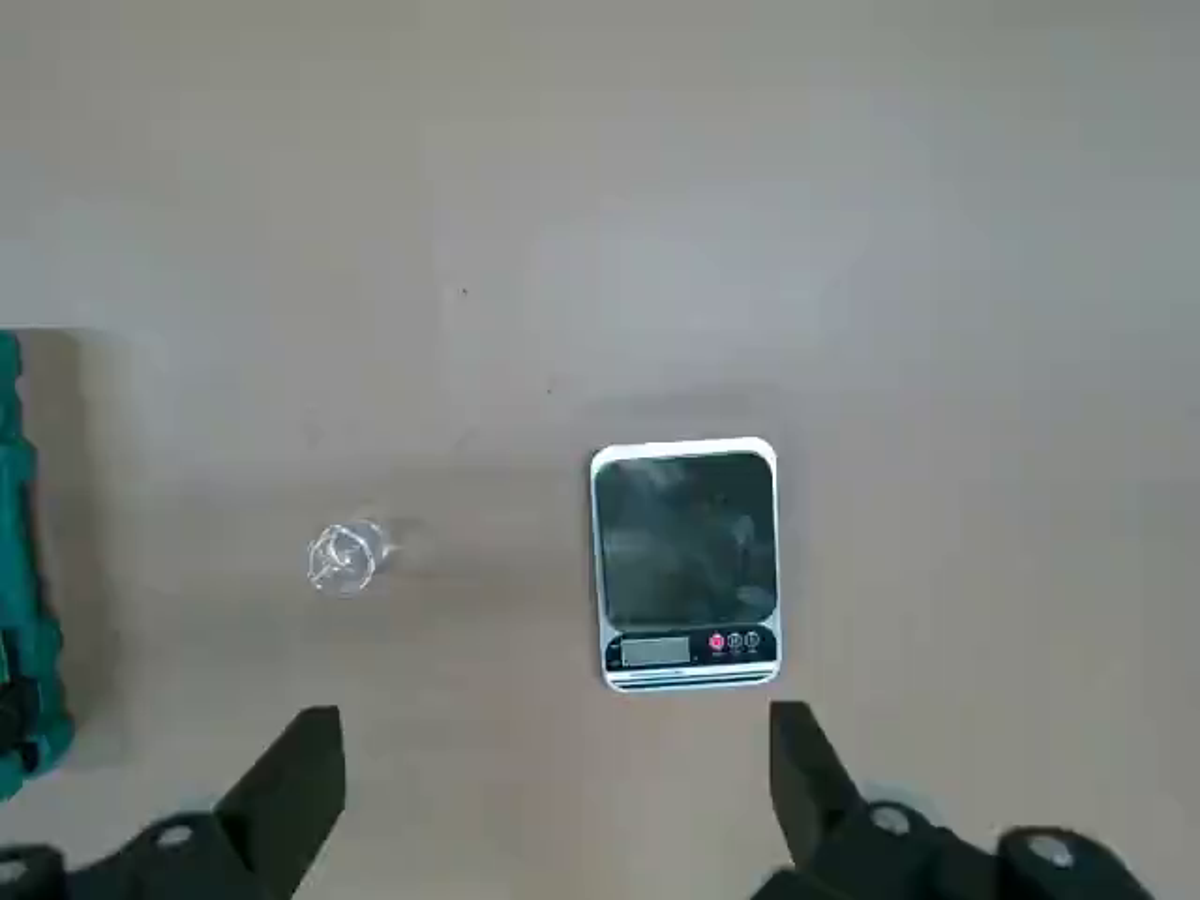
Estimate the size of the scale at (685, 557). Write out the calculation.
True size ≈ 20.5 cm
Endpoints: (681, 442), (692, 689)
Size in the image = √((692 - 681)² + (689 - 442)²) = 247 px
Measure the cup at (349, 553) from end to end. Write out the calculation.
True size ≈ 7.4 cm
Endpoints: (315, 587), (379, 524)
Size in the image = √((379 - 315)² + (587 - 524)²) = 90 px
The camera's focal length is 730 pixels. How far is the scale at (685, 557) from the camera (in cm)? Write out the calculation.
Depth = focal length · true size / size in the image = 730 · 20.5 / 247 = 60.6 cm
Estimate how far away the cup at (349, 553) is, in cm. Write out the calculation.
Depth = focal length · true size / size in the image = 730 · 7.4 / 90 = 60.0 cm
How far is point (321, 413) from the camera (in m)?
0.573
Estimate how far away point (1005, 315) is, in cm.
58.1
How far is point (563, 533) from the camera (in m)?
0.591
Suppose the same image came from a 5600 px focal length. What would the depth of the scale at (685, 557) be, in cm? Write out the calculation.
Depth = focal length · true size / size in the image = 5600 · 20.5 / 247 = 464.8 cm
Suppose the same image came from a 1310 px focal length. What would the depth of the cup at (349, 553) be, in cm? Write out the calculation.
Depth = focal length · true size / size in the image = 1310 · 7.4 / 90 = 107.7 cm
